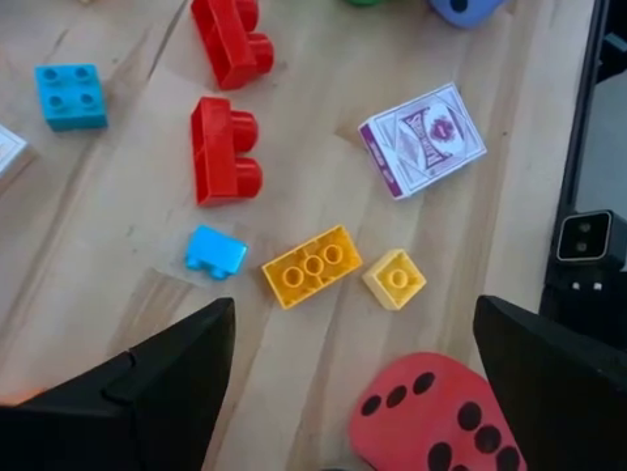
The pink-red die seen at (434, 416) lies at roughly 24 cm from the camera.
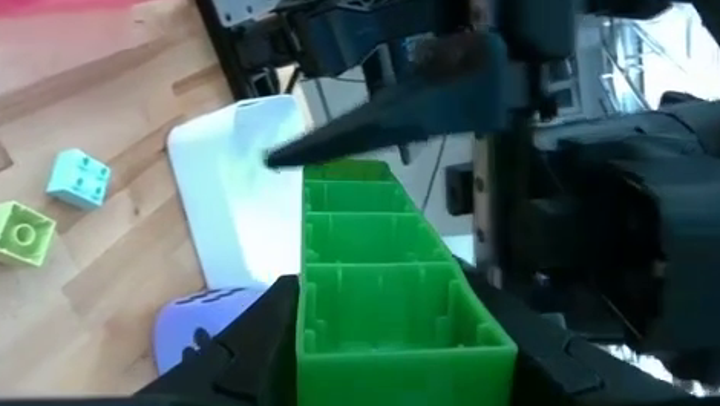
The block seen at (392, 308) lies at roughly 9 cm from the camera.
